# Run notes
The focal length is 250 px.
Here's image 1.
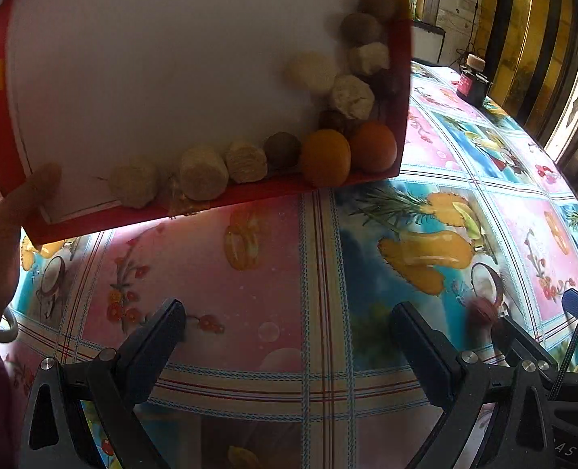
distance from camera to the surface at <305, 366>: 100 mm
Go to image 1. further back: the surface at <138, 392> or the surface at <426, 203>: the surface at <426, 203>
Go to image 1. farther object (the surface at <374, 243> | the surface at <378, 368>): the surface at <374, 243>
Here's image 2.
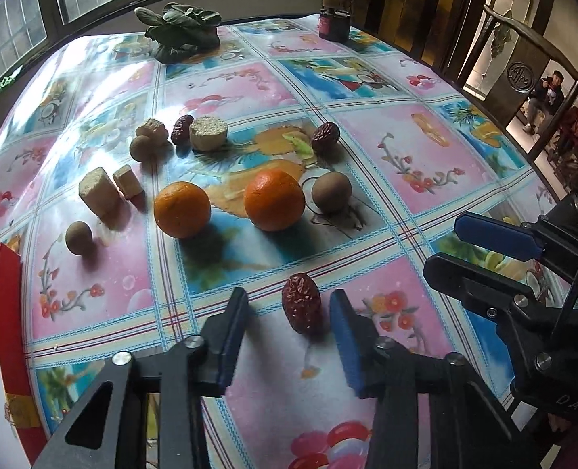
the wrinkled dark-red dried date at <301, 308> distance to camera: 114 mm
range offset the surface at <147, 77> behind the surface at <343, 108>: 49 mm
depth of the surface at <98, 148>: 190 mm
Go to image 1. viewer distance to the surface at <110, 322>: 106 mm
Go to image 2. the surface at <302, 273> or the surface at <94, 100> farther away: the surface at <94, 100>
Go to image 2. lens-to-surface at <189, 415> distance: 45 mm
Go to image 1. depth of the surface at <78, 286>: 117 mm
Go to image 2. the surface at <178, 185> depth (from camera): 127 mm
